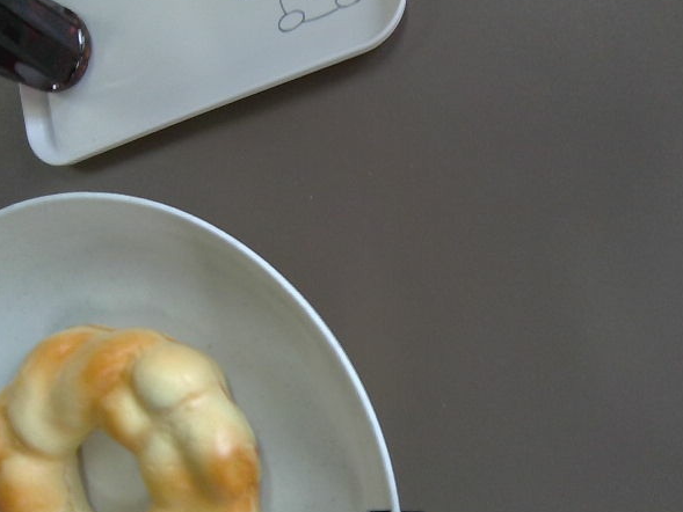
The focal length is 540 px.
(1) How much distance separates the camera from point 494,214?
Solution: 307 mm.
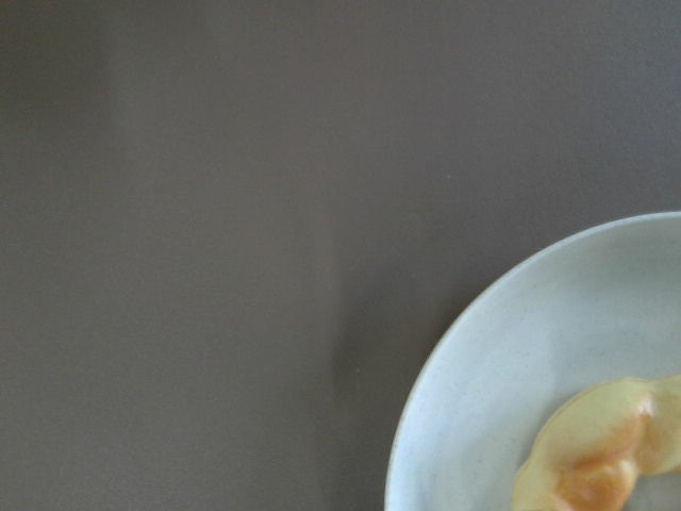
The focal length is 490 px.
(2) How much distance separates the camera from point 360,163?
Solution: 194 mm.
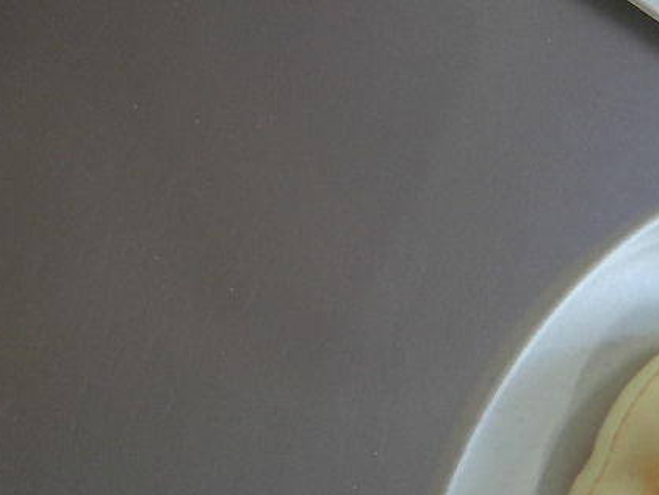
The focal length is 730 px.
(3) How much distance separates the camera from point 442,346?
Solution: 358 mm.
